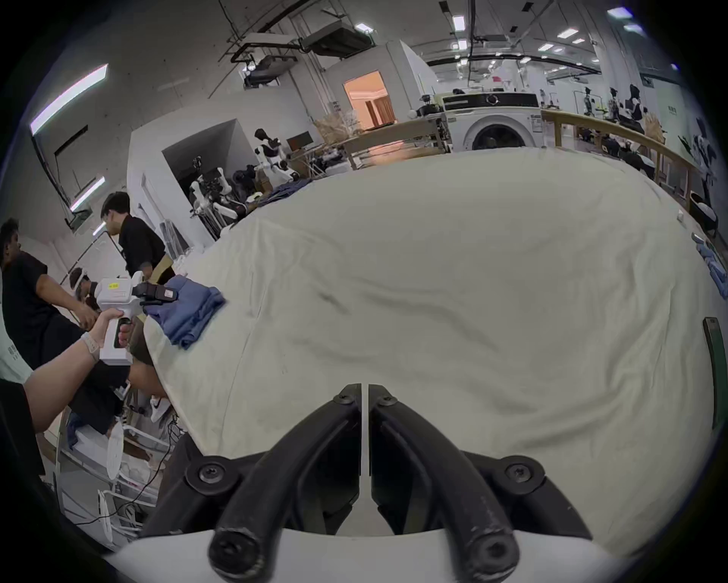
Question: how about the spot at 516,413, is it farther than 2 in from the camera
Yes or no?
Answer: yes

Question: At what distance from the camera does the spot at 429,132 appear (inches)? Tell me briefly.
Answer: Its depth is about 45.3 in.

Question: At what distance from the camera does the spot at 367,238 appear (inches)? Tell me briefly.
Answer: The camera is 14.4 in from the spot at 367,238.

